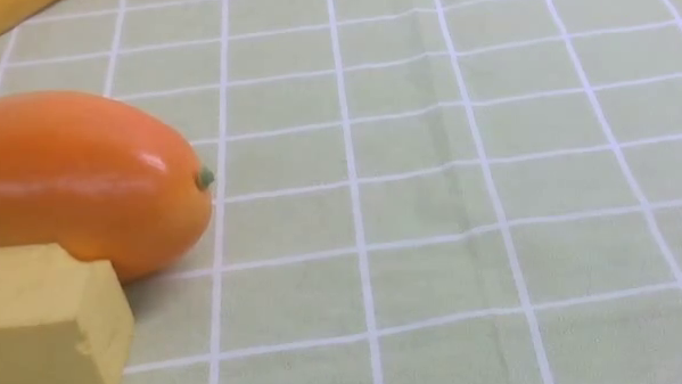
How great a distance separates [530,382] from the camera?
28.3 cm

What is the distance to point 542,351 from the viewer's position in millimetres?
292

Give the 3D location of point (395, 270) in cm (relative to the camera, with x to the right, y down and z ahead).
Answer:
(1.7, 2.5, 32.9)

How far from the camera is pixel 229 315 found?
1.057 feet

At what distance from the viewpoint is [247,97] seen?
16.69 inches

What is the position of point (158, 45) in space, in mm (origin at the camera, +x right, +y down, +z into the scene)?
(-79, -63, 469)

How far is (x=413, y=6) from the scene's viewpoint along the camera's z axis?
0.464 m

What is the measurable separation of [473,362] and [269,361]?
0.060 meters

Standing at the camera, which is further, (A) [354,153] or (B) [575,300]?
(A) [354,153]

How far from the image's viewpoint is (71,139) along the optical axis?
305 millimetres

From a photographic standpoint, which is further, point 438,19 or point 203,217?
point 438,19

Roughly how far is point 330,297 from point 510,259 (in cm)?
5.9

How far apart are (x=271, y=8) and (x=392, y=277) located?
0.196m

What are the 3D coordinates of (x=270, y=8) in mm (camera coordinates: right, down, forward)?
(-31, -82, 482)

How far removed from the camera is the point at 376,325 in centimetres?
31.0

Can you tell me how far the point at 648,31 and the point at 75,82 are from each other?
23.8 cm

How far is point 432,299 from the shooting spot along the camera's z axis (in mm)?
316

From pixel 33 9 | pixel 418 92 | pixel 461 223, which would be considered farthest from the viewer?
pixel 33 9

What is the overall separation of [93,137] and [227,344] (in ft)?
0.233

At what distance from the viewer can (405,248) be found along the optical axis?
337mm

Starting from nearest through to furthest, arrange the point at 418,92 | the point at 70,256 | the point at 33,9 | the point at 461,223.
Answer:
the point at 70,256 → the point at 461,223 → the point at 418,92 → the point at 33,9

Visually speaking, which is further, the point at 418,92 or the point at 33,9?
the point at 33,9

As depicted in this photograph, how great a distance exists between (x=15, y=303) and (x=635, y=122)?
0.222 metres
